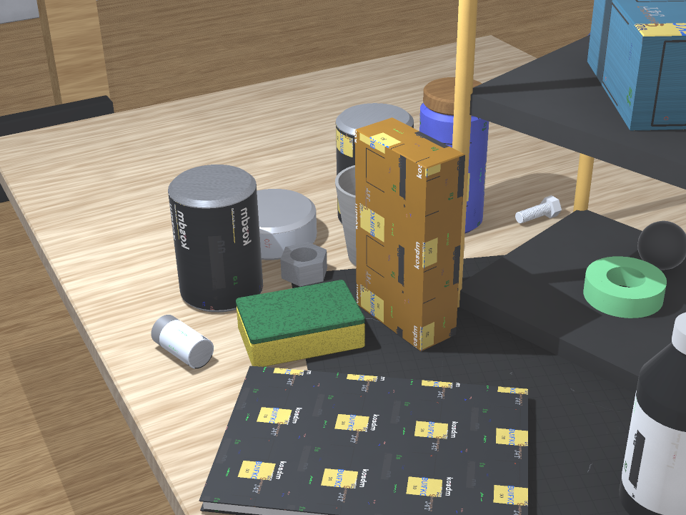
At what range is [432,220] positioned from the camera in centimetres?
76.6

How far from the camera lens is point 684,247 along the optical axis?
871 mm

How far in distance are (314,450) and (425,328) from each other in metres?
0.155

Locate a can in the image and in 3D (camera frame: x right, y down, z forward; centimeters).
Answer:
(216, 236), at (-10.5, -1.7, 83.8)

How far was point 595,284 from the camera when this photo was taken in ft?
2.761

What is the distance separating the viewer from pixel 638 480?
25.66 inches

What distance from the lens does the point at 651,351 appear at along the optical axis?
79.4 centimetres

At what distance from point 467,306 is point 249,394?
8.48 inches

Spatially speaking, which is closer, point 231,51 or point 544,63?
point 544,63

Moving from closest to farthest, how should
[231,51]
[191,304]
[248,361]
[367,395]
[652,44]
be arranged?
1. [652,44]
2. [367,395]
3. [248,361]
4. [191,304]
5. [231,51]

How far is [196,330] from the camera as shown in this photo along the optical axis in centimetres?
86.0

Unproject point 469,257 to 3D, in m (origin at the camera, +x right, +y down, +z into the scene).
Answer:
(0.118, 0.000, 0.952)

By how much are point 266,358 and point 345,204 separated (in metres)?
0.171

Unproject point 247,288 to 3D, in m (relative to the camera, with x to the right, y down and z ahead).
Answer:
(-0.082, 0.027, 0.877)

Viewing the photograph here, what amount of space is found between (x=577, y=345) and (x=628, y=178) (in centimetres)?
34.2

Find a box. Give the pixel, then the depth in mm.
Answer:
(408, 230), 783 mm

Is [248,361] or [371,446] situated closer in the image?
[371,446]

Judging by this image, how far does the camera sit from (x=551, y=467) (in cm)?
71.0

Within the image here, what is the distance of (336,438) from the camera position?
0.724m
